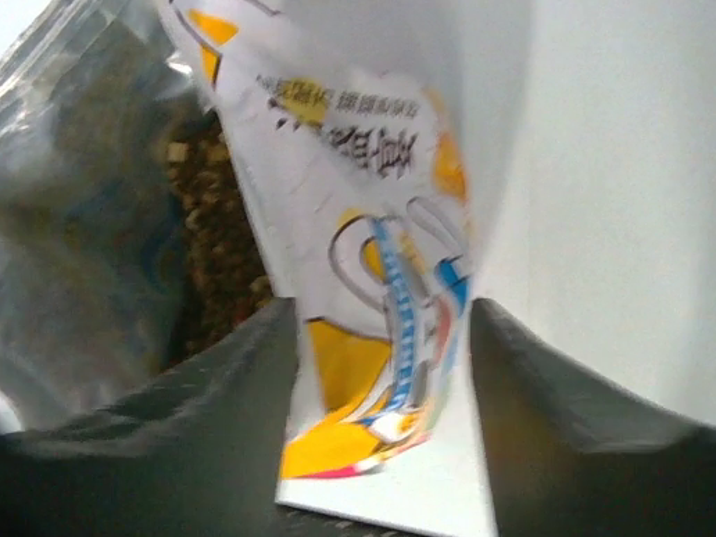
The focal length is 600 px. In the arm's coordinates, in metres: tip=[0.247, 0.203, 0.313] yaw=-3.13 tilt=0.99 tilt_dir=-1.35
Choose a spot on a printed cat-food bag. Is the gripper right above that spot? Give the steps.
Printed cat-food bag: pixel (337, 129)
Where the gripper would land: (511, 293)
Offset right in the image ≈ -0.051 m
Offset up in the image ≈ 0.075 m
Image right, in the arm's axes = (cos(yaw), sin(yaw)) = (cos(-3.13), sin(-3.13)) = (-1.000, -0.012)
Image up, in the arm's axes = (-sin(yaw), cos(yaw)) = (0.012, -1.000)
Move = offset right × image right + offset up × image up = -0.051 × (-1.000, -0.012) + 0.075 × (0.012, -1.000) = (0.052, -0.074) m
Target = tip + move = (0.247, 0.203) + (0.052, -0.074) = (0.299, 0.129) m
Length of the move = √(0.052² + (-0.074)²) = 0.090 m
Lined up (within 0.02 m)? 0.090 ≥ 0.02, so no
